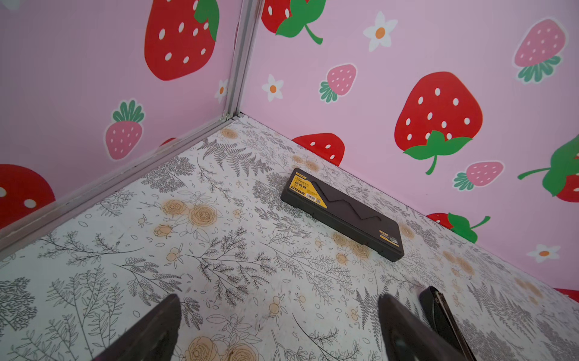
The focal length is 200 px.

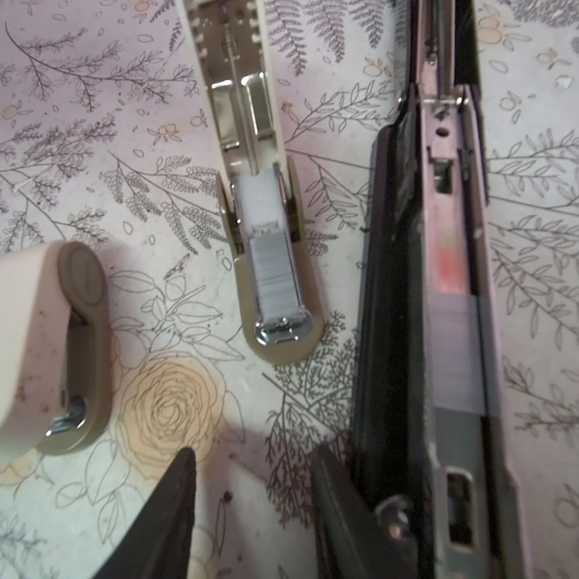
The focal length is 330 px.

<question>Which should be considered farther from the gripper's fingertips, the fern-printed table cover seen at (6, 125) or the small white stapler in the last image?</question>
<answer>the fern-printed table cover</answer>
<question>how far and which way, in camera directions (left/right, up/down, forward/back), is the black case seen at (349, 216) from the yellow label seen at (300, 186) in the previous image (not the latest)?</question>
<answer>right by 92 mm / down by 54 mm / back by 8 mm</answer>
